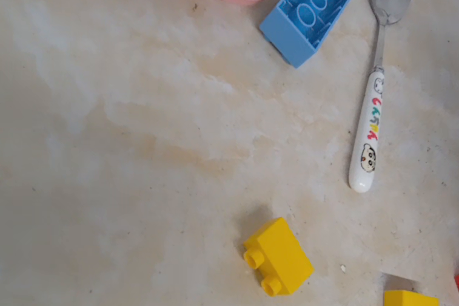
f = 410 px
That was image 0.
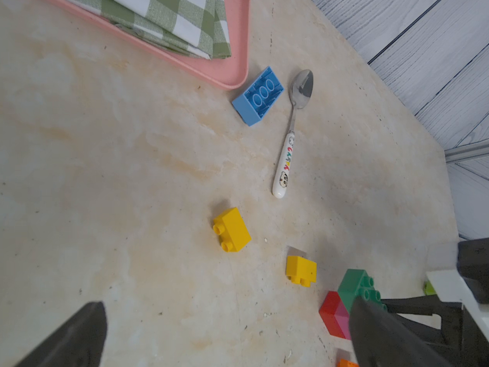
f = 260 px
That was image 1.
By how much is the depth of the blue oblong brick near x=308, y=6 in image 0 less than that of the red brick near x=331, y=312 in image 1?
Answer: 5.3 centimetres.
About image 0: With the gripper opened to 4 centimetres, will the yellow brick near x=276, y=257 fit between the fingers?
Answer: Yes.
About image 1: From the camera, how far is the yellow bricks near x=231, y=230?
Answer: 22.8 centimetres.
